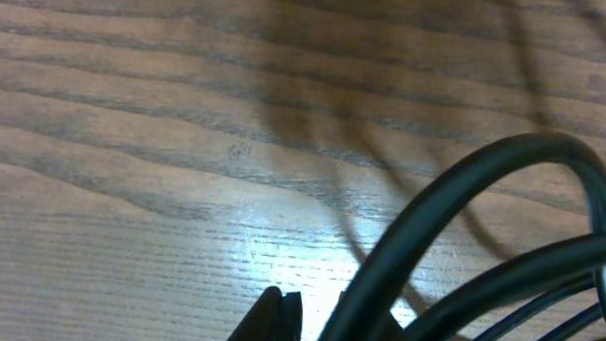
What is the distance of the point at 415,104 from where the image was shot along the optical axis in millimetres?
125

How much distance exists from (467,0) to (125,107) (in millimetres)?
117

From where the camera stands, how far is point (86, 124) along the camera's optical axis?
0.137 m

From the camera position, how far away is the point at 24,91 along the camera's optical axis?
13.6 centimetres

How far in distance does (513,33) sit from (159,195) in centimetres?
13.1

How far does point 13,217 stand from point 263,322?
128 mm

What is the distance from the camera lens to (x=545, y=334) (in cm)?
14.2

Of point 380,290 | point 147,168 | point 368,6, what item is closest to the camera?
point 380,290

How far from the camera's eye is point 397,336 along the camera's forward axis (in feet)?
0.223

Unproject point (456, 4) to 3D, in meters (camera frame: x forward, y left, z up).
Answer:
(0.116, -0.047, 0.051)

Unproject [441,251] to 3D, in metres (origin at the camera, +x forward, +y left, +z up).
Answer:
(0.138, -0.051, -0.030)

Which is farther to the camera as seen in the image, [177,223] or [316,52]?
[177,223]

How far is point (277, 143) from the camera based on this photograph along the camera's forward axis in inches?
5.22

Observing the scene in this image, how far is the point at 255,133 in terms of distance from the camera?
0.132 m

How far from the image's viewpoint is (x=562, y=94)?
0.392 ft

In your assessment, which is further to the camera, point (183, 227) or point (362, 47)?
point (183, 227)

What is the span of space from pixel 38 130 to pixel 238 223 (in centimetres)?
7.8

